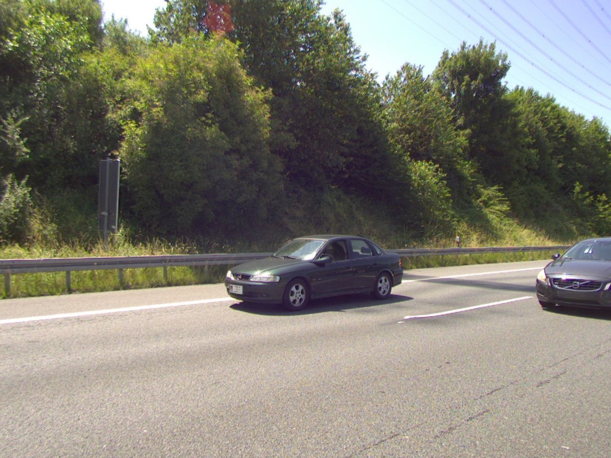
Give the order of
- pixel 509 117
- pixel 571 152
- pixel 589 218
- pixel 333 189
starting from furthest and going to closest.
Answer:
pixel 571 152 > pixel 589 218 > pixel 509 117 > pixel 333 189

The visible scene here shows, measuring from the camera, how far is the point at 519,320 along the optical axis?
845 cm

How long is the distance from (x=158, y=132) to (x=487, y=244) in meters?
22.2

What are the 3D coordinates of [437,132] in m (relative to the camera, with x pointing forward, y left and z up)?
(34.96, -9.36, 6.63)

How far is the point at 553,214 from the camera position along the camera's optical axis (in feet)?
157

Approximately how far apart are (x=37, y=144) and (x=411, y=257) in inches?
613

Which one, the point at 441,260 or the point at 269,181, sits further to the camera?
the point at 441,260

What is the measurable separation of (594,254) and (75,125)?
1728 centimetres

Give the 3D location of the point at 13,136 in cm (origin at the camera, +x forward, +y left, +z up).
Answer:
(1508, 957, 291)

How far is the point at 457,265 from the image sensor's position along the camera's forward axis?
2201cm

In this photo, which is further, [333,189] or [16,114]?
[333,189]

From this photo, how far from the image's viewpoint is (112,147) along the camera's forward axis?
1828 cm

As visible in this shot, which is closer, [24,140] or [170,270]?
[170,270]

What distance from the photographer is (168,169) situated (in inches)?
652

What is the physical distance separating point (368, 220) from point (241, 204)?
9.92 metres

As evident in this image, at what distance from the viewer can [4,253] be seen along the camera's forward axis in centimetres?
1144

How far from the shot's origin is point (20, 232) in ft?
45.4

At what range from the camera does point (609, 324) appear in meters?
8.24

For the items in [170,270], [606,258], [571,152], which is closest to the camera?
[606,258]

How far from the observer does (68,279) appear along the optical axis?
11.4 meters

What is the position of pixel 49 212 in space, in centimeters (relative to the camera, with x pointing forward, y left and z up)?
(1552, 860, 54)

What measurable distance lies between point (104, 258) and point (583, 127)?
205 feet

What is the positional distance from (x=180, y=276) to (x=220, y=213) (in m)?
6.68
